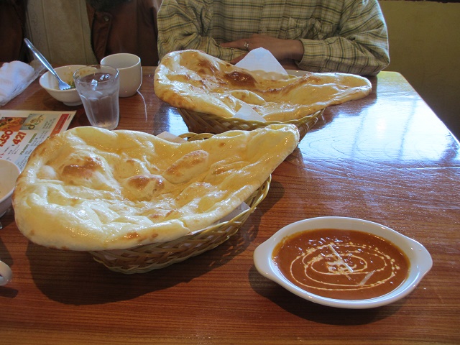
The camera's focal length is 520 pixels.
Question: So how far away from us is the large naan bread located at 140,185 in this picture? Round it. Tell me briefly.
Answer: It's roughly 26 inches from the lens.

Question: Of the large naan bread located at 140,185 and the curry bowl located at 343,262, name the bigger one. Tell me briefly.
Answer: The large naan bread is larger.

Question: Figure out the length of the white ceramic bowl located at 347,224. Round it. Tell me briefly.
Answer: It's about 8 inches long.

Question: What distance is there between the white ceramic bowl located at 347,224 and the woven wicker basket located at 181,244? Round it. Tell me briefly.
Answer: 8 inches or so.

